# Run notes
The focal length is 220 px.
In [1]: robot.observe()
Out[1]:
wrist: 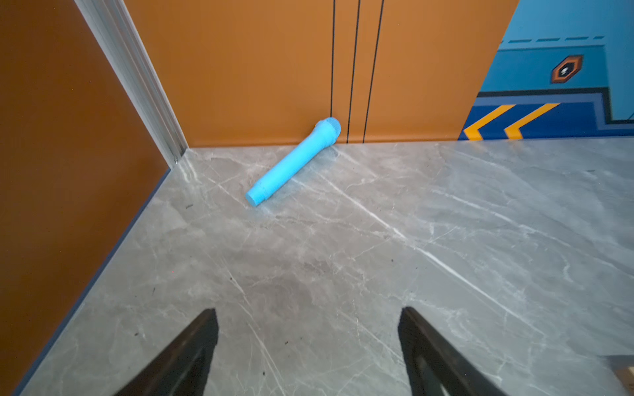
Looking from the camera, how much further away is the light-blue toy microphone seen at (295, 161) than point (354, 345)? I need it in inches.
6.2
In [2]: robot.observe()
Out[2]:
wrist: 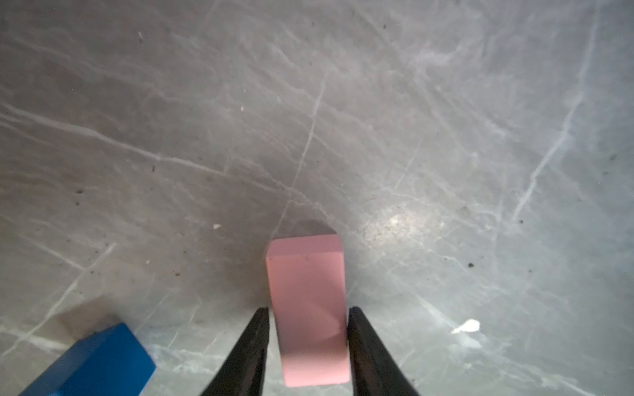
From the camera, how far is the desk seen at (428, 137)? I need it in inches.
3.4
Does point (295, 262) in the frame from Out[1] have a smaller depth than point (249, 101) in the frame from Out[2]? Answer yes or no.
No
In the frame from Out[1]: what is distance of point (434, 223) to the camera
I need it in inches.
12.4
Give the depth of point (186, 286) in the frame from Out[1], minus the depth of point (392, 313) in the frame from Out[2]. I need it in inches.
6.3
